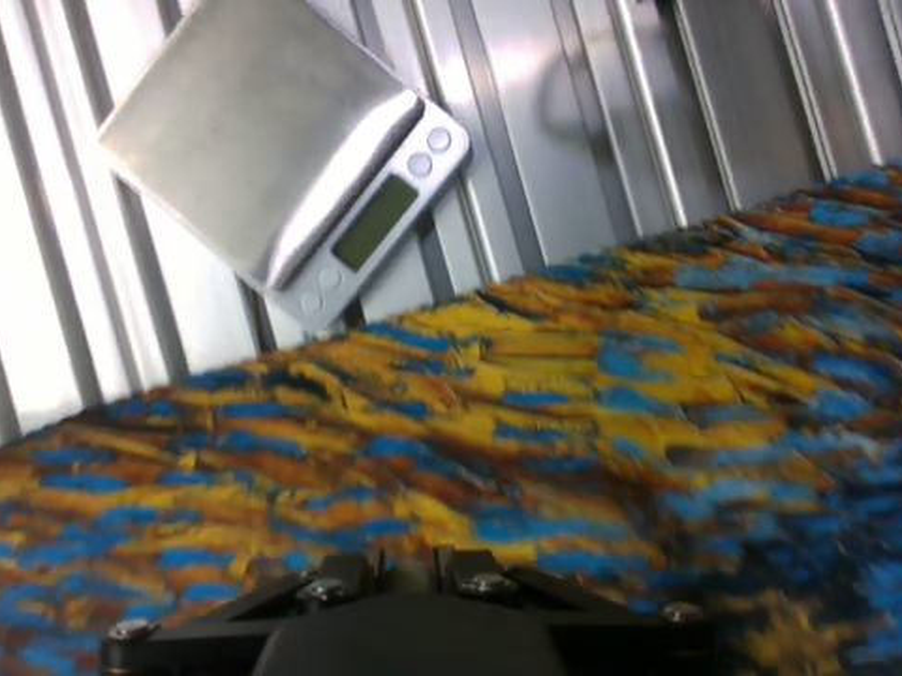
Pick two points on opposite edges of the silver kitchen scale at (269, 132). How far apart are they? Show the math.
Real span ≈ 12.4 cm
Opposite edges: (160, 52), (400, 239)
Span in the image = √((400 − 160)² + (239 − 52)²) = 304 px
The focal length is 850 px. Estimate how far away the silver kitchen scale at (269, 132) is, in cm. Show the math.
Depth = focal length × real span / span in the image = 850 × 12.4 / 304 = 34.7 cm
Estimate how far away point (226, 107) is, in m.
0.345
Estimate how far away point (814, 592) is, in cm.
34.1
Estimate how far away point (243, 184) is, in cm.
34.5
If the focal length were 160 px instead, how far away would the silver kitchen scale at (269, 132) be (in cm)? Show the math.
Depth = focal length × real span / span in the image = 160 × 12.4 / 304 = 6.5 cm
